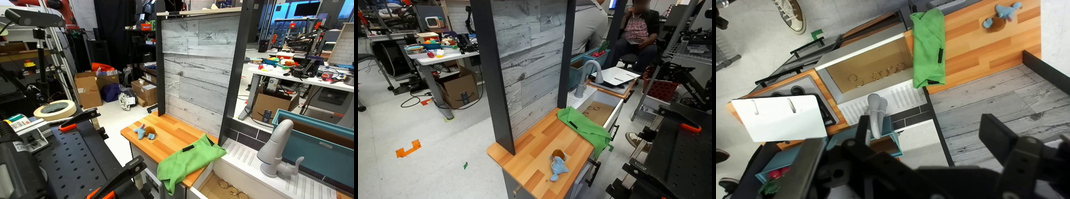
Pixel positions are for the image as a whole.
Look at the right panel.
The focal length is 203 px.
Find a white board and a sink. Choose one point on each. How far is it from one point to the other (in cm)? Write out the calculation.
White board: pixel (779, 118), depth: about 76.5 cm
Sink: pixel (879, 86), depth: about 79.0 cm
Offset in the image plane: about 39.5 cm
Depth offset = 79.0 - 76.5 = 2.5 cm
Total distance = sqrt(offset in the image plane^2 + depth offset^2) = sqrt(39.5^2 + 2.5^2) = 39.6 cm
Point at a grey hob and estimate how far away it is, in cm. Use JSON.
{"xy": [812, 86], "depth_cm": 72.2}
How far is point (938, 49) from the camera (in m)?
0.617
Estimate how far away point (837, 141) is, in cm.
78.0
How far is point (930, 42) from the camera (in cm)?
60.4
